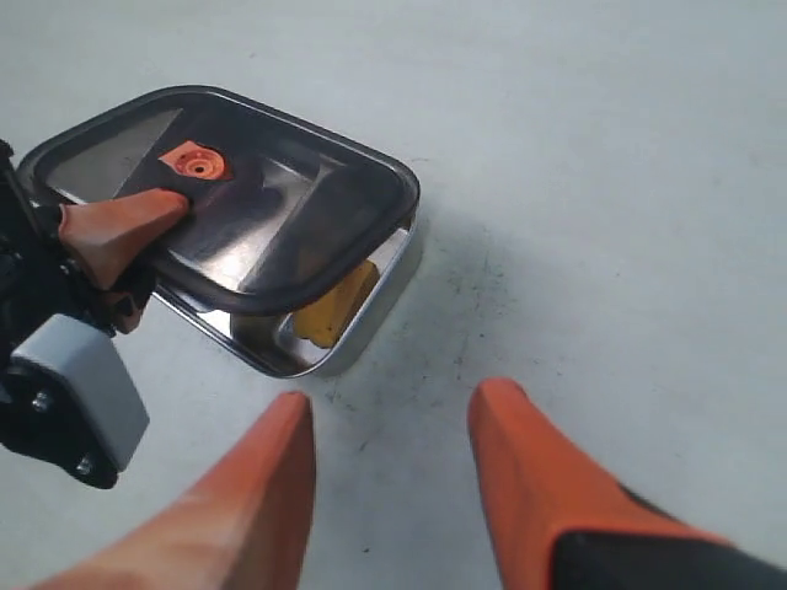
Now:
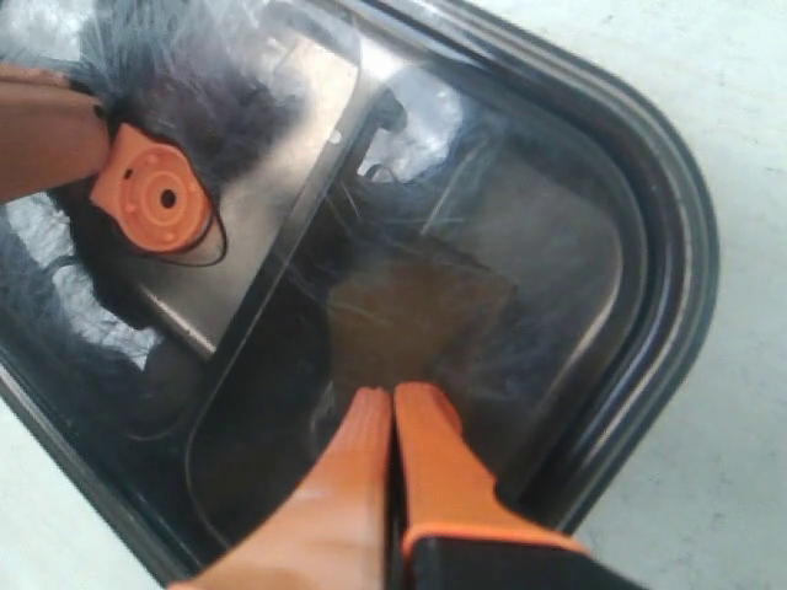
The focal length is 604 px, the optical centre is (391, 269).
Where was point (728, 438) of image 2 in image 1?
[428, 348]
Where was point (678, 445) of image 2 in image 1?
[412, 354]
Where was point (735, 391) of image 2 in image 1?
[430, 331]
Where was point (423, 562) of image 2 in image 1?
on the gripper
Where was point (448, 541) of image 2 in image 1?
on the gripper
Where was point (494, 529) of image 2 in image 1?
on the gripper
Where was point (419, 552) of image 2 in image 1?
on the gripper
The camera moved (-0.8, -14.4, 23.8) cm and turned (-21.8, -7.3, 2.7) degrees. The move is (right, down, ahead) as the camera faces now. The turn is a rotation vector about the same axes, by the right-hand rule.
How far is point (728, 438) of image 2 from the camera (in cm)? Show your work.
Match in image 1: (428, 348)
Lens distortion: small
Without the rotation = (428, 348) rotated by (21.8, 7.3, -2.7) degrees = (507, 110)
Disparity in y = 110 - 438 = -328 px
Pixels from centre = 110 - 269 = -159 px
Depth = (focal length · move down - pixels from centre · move ahead) / disparity = (604 · (-14.4) - (-159) · 23.8) / (-328) = (-8697.6 - (-3784.2)) / (-328) = -4913.4 / (-328) = 15.0 cm
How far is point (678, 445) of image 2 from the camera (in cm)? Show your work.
Match in image 1: (412, 354)
Lens distortion: small
Without the rotation = (412, 354) rotated by (21.8, 7.3, -2.7) degrees = (490, 117)
Disparity in y = 117 - 445 = -328 px
Pixels from centre = 117 - 269 = -152 px
Depth = (focal length · move down - pixels from centre · move ahead) / disparity = (604 · (-14.4) - (-152) · 23.8) / (-328) = (-8697.6 - (-3617.6)) / (-328) = -5080 / (-328) = 15.5 cm
